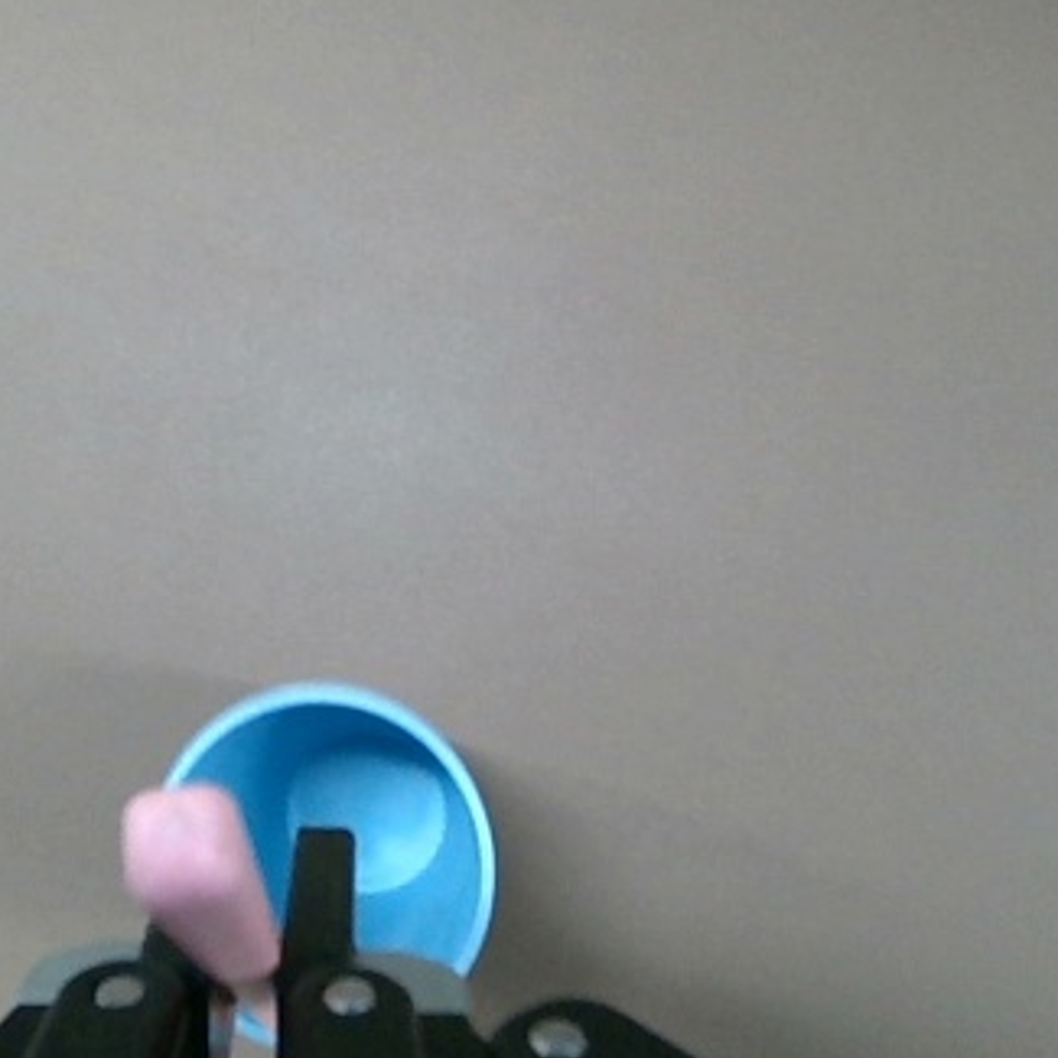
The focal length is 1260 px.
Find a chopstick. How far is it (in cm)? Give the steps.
Position in the image: (193, 887)
Endpoints: (150, 923), (265, 886)
Apparent size = sqrt((265 - 150)**2 + (923 - 886)**2) = 121 px
True size ~ 1.1 cm
Depth = focal length * true size / apparent size = 1260 * 1.1 / 121 = 11.5 cm
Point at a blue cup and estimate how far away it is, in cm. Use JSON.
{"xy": [411, 805], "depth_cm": 36.5}
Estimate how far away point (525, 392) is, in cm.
39.4
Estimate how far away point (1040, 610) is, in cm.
36.8
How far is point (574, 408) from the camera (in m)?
0.391
